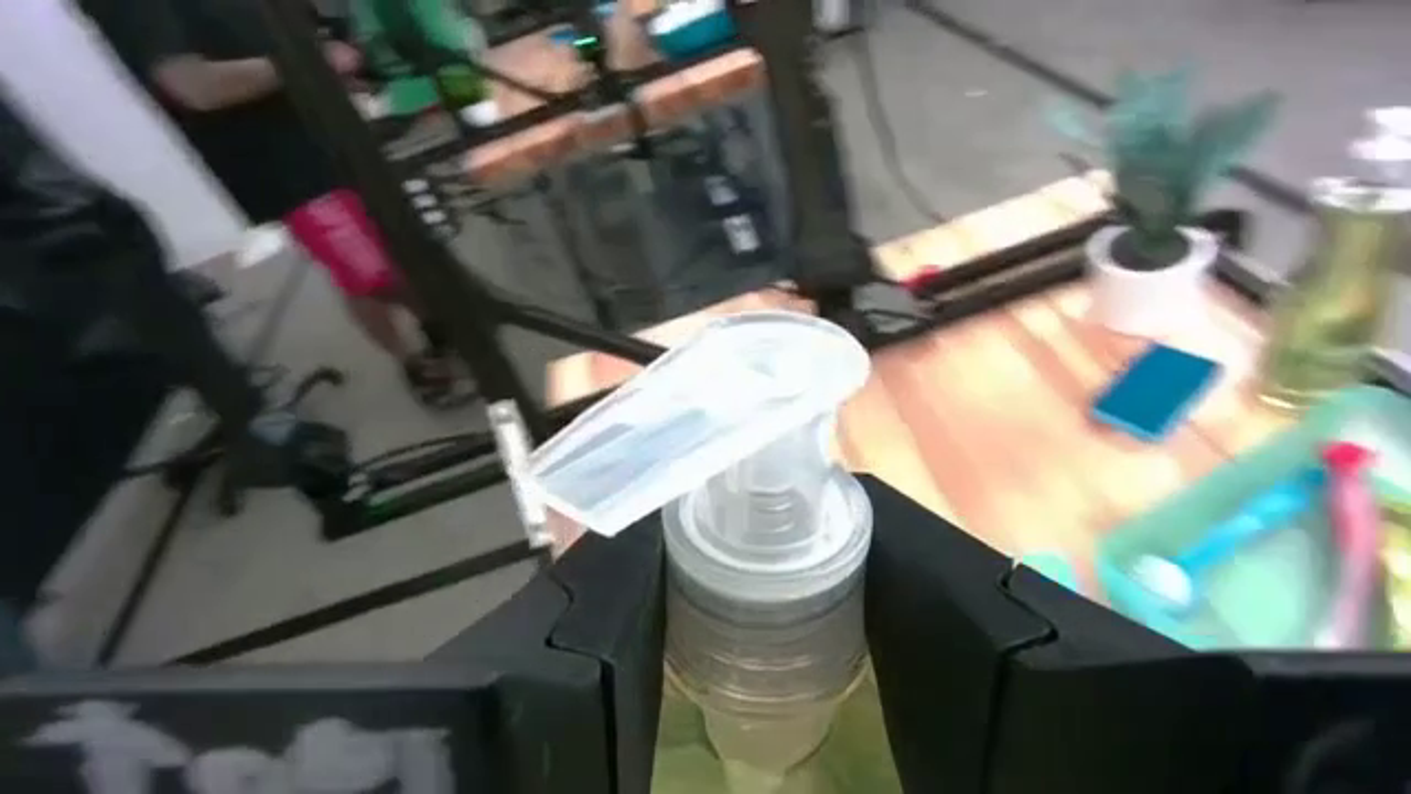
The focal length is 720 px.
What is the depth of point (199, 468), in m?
2.601
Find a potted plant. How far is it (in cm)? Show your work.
Location: (1173, 146)
Endpoints: (1089, 313), (1179, 69)
Size in pixels = √((1179 - 1089)² + (313 - 69)²) = 260 px
Physical size ≈ 23.0 cm
Distance = focal length × physical size / size in pixels = 720 × 23.0 / 260 = 63.7 cm
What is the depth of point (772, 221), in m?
2.245
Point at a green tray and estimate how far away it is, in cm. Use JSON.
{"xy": [1271, 587], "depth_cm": 49.7}
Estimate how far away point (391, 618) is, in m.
1.835
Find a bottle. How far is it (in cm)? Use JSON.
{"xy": [702, 442], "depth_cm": 8.2}
